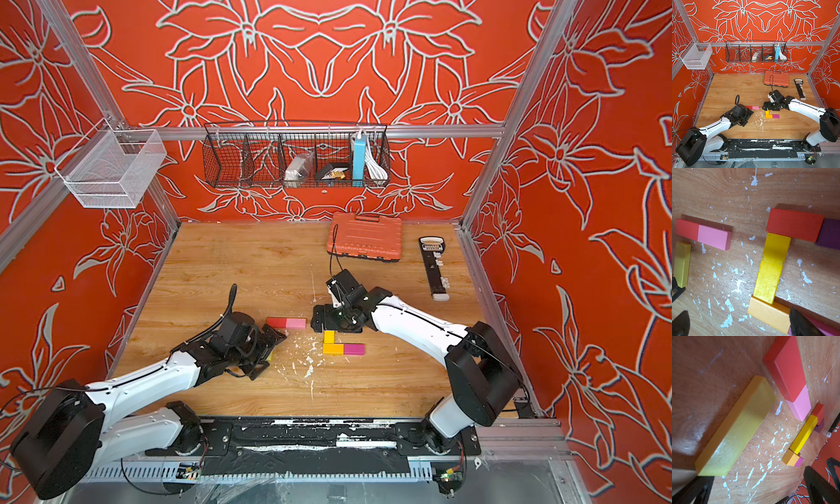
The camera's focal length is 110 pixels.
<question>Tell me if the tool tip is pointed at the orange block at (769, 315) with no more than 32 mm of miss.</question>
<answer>No</answer>
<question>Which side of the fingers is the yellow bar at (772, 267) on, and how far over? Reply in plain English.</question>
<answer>That's 43 mm to the right.</answer>
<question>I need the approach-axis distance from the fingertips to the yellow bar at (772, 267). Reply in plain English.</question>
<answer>Something like 64 mm.</answer>
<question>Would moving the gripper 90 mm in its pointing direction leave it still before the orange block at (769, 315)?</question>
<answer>No</answer>
